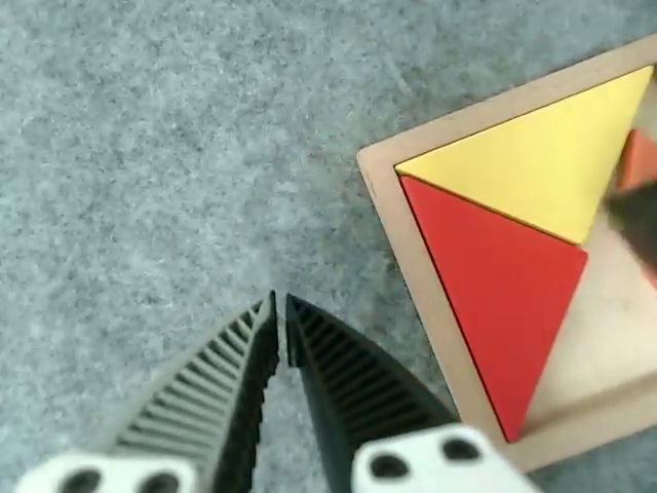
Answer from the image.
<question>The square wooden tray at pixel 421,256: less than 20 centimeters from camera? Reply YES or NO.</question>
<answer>YES</answer>
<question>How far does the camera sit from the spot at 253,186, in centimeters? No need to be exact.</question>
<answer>Looks like 17 centimeters.</answer>
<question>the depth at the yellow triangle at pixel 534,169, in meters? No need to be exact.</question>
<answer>Looks like 0.16 meters.</answer>
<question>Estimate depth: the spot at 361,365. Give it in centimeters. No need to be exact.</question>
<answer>About 10 centimeters from the camera.</answer>
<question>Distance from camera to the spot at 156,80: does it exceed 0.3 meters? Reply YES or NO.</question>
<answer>NO</answer>
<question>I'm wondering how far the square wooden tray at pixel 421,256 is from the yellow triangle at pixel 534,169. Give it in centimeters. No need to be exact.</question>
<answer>Around 5 centimeters.</answer>
